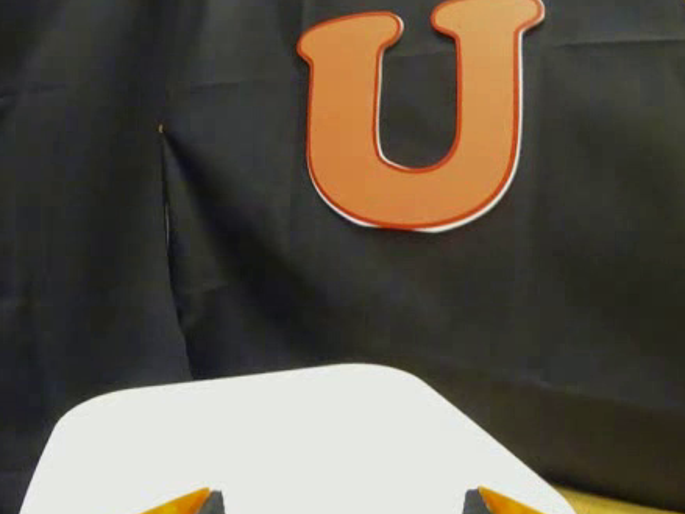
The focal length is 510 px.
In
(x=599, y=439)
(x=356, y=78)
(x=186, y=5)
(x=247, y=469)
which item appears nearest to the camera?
(x=247, y=469)

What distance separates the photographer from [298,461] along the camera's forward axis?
17.9 centimetres

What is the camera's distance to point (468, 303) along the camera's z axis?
50.9cm

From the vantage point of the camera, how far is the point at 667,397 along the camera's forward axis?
384mm

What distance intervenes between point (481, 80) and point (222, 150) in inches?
14.90

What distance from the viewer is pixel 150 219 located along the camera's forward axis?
0.748 m

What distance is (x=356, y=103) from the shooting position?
1.831 feet

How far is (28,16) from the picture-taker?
58.5 centimetres

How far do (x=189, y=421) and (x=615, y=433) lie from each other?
0.425 metres

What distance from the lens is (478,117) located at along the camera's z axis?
0.471 meters

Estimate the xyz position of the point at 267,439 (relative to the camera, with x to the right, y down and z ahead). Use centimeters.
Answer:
(-3.2, 8.6, 19.4)

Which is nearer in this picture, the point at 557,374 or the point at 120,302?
the point at 557,374

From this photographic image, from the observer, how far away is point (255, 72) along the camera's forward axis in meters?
0.645

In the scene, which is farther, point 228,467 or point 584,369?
point 584,369

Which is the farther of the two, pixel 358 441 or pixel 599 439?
pixel 599 439

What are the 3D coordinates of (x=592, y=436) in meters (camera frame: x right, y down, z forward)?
(0.261, 0.207, 0.441)

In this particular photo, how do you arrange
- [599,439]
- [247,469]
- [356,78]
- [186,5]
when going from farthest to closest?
1. [186,5]
2. [356,78]
3. [599,439]
4. [247,469]

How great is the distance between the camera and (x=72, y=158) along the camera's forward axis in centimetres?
67.3

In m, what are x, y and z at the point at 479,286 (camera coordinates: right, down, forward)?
(0.141, 0.033, 0.498)

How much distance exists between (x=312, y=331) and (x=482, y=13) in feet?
1.616

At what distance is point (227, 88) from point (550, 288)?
52.5cm

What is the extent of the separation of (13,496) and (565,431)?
3.025 feet

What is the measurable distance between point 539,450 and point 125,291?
0.649 m
